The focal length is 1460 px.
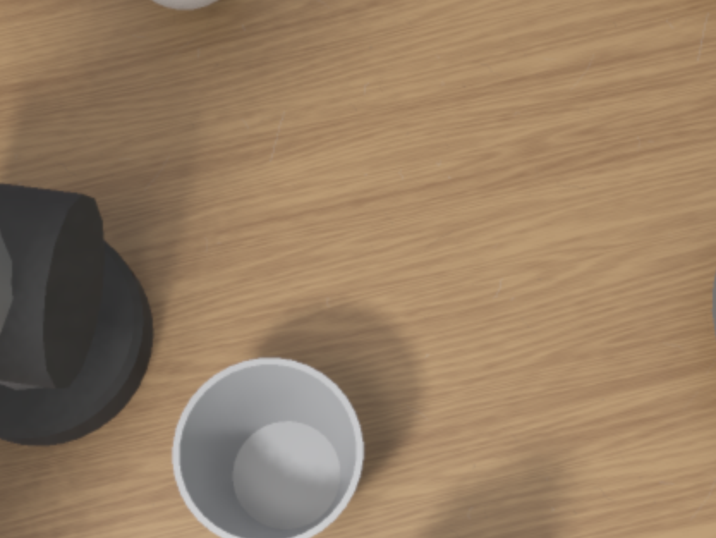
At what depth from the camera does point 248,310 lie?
77.6 cm

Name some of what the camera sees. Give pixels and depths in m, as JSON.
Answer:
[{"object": "cup", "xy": [266, 452], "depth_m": 0.751}]

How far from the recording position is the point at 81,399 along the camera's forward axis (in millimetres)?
732

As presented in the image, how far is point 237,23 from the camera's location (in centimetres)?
82.0

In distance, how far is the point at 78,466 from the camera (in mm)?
759
